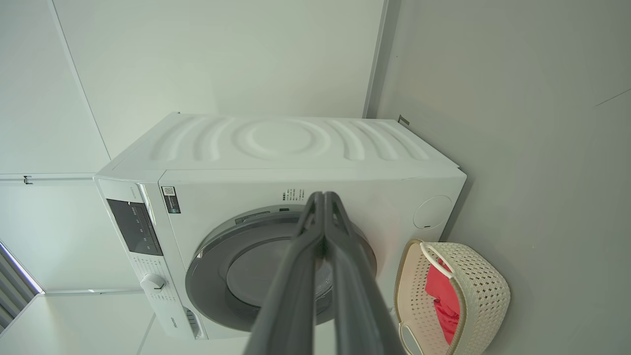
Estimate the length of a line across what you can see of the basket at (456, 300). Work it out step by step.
True size ≈ 25.5 cm
Opposite edges: (395, 295), (508, 305)
Size in the image = √((508 - 395)² + (305 - 295)²) = 113 px
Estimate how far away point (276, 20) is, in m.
0.798
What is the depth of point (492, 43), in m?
0.495
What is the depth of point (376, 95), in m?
0.981
